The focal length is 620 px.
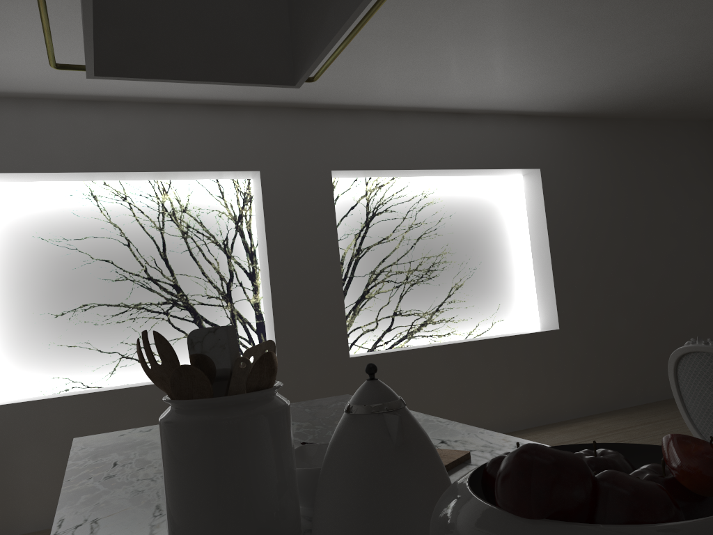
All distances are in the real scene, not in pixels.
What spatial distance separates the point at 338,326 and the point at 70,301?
1.68m

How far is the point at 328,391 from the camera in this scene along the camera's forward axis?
4010 millimetres

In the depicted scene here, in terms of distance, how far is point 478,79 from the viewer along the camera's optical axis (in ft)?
12.9

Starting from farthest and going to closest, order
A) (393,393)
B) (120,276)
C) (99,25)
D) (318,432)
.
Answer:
1. (120,276)
2. (318,432)
3. (99,25)
4. (393,393)

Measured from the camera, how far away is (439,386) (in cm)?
432

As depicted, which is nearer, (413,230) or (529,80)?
(529,80)

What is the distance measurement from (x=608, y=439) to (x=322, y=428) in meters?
3.04

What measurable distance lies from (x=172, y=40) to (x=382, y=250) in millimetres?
3594

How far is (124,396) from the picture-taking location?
3538mm

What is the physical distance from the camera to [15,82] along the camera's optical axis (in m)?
3.26

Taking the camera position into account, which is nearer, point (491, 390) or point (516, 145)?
point (491, 390)

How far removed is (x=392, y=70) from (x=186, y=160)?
1360 mm

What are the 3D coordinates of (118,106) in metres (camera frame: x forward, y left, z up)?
(3.68, 1.42, 0.96)

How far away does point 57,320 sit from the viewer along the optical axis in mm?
3810

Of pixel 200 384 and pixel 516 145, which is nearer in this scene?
pixel 200 384

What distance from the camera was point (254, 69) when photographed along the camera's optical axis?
123 centimetres

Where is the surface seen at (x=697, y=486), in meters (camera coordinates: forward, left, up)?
(0.42, -0.23, -0.15)

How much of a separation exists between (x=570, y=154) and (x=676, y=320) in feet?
5.59

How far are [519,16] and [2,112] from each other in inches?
112

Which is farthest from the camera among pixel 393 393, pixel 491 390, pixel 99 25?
pixel 491 390

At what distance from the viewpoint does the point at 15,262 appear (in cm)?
375

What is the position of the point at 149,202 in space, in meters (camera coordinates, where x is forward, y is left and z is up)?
(4.09, 1.37, 0.43)

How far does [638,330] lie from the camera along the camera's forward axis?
200 inches
